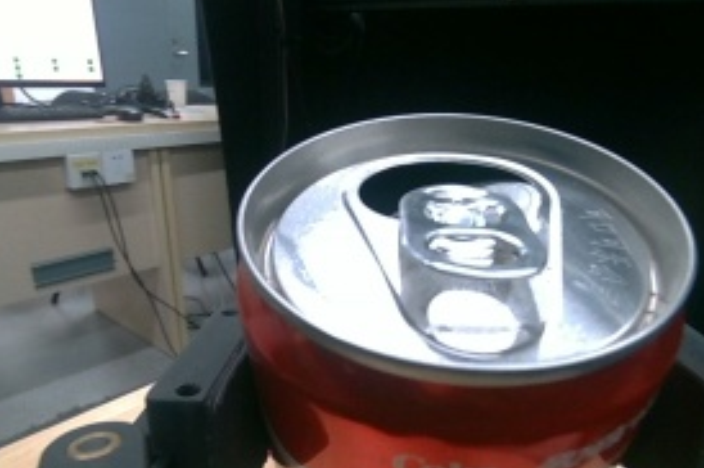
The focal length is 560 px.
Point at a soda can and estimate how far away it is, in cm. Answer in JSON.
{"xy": [394, 361], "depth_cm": 5.9}
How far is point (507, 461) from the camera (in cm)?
6.4
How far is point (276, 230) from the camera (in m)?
0.082
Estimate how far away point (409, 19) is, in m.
1.144
